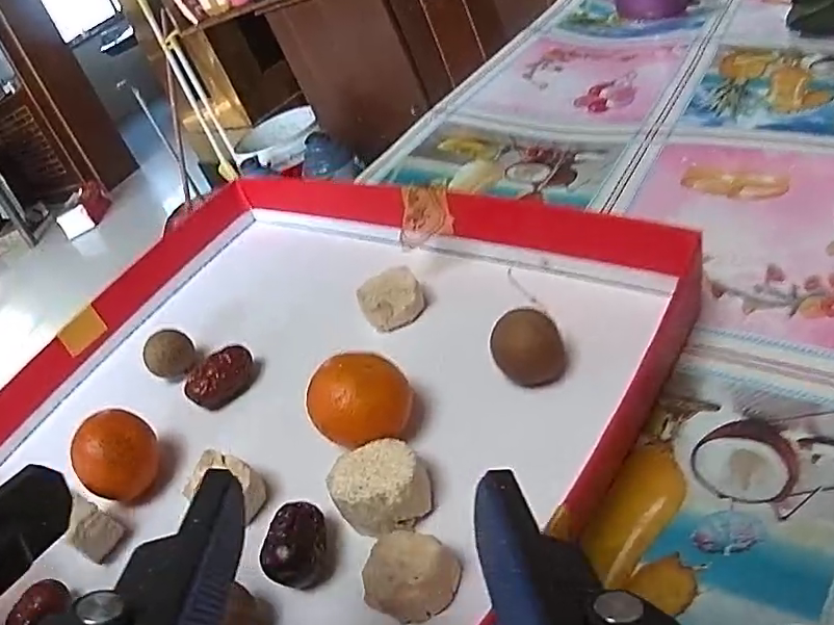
Which direction, left or right, must x grow across the image so that the brown ball-shaped fruit at pixel <524, 344> gets a larger x than the dark date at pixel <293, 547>?
[1] right [2] left
Answer: 1
If columns are counted from the image's left edge, is the dark date's column number minus the brown ball-shaped fruit at pixel <524, 344>'s positive or negative?
[1] positive [2] negative
Answer: 2
